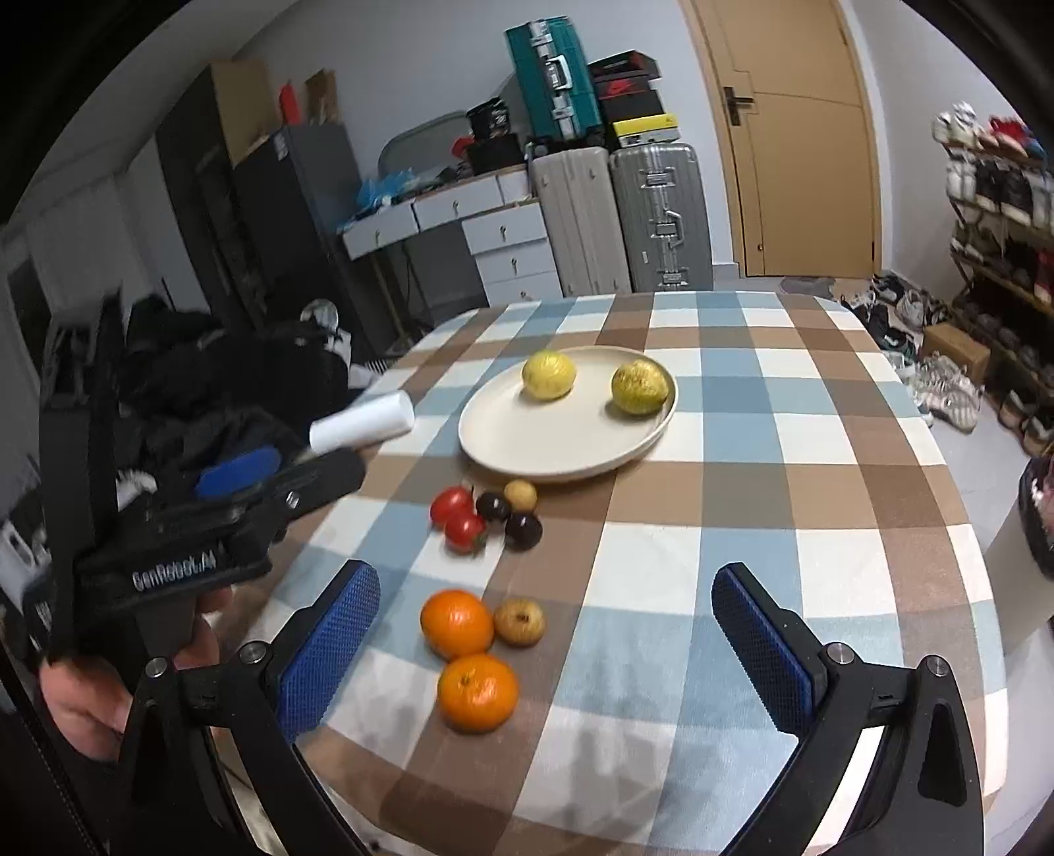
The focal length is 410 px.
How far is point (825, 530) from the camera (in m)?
0.218
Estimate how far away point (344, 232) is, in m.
1.557
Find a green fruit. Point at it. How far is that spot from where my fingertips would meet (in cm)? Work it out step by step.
Where the fingertips would meet: at (549, 567), depth ~ 12.9 cm
Green fruit: at (638, 384), depth ~ 32.3 cm
Ahead = object depth - fingertip depth = 32.3 - 12.9 = 19.4 cm
Right of the fingertips ~ 7.5 cm
Down from the fingertips ~ -9.5 cm
Straight-line distance = sqrt(ahead**2 + right**2 + down**2) = sqrt(19.4**2 + 7.5**2 + (-9.5)**2) = 22.9 cm
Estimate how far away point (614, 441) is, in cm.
33.4
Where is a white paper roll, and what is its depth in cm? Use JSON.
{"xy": [382, 417], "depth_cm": 41.4}
